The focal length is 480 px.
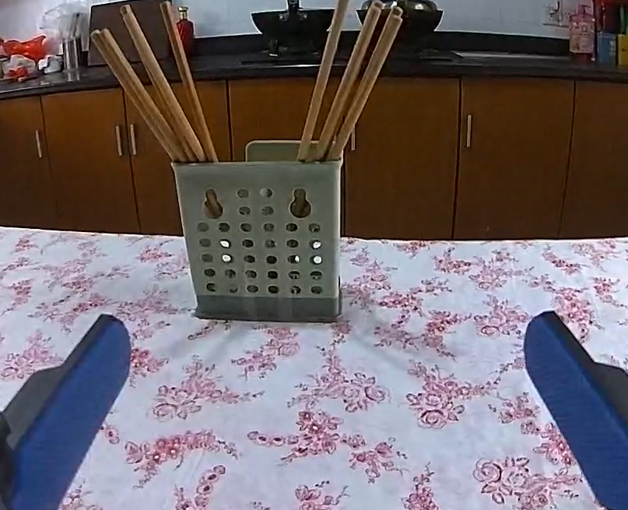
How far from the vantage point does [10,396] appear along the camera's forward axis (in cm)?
29.3

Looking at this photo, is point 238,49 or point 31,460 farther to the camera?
point 238,49

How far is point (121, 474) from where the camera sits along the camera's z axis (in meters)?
0.246

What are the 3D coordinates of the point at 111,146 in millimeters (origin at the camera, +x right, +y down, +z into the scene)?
(-703, -355, 1518)

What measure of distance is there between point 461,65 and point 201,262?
1232mm

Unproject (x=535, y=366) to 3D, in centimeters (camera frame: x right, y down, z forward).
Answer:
(5.4, 2.9, 10.9)

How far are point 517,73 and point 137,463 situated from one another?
1.463 meters

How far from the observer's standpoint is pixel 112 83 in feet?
4.659

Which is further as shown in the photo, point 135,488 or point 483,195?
point 483,195

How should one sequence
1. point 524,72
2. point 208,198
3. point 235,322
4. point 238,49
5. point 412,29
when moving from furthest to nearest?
point 238,49 > point 412,29 > point 524,72 > point 235,322 > point 208,198

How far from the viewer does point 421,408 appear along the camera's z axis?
300mm

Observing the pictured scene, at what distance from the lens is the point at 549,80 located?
1.317m

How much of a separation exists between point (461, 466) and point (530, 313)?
0.188 m

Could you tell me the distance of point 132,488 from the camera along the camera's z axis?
238mm

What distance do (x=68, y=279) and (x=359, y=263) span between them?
30.5 cm

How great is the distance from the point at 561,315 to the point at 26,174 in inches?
72.09

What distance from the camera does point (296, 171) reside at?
338mm

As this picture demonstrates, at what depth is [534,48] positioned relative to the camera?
1743mm

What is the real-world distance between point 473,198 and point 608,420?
5.014ft

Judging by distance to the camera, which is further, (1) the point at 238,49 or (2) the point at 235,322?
(1) the point at 238,49

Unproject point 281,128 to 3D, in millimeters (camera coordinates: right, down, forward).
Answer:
(-103, -394, 1454)

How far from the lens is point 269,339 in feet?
1.231

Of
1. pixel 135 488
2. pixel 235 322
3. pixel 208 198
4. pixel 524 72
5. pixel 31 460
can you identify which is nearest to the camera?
pixel 31 460
